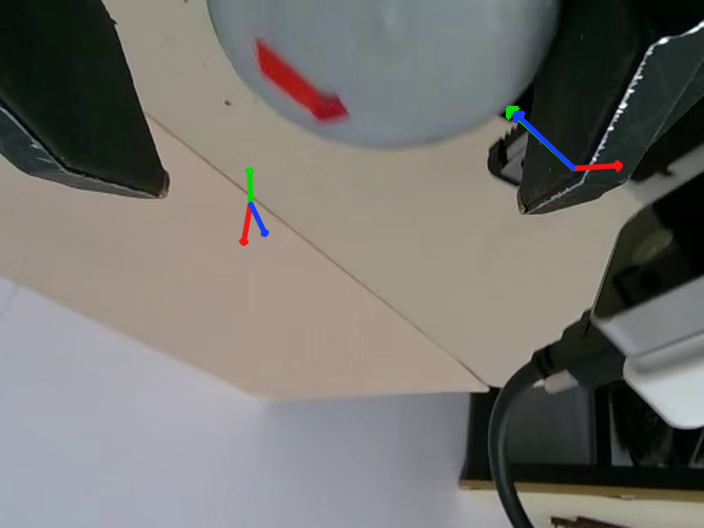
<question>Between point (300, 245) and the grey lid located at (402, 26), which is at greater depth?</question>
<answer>Point (300, 245).</answer>
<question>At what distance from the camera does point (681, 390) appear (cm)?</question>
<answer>Around 11 cm.</answer>
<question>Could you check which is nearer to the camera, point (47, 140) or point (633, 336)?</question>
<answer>Point (47, 140).</answer>
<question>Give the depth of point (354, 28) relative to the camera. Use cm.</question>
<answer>Around 7 cm.</answer>
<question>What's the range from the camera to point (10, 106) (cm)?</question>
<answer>Around 7 cm.</answer>
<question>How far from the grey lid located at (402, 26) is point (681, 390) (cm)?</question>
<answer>Around 9 cm.</answer>
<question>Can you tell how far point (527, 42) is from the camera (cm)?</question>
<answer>Around 7 cm.</answer>
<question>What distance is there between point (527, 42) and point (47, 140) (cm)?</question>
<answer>Around 6 cm.</answer>
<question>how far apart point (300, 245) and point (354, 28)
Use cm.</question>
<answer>Around 41 cm.</answer>
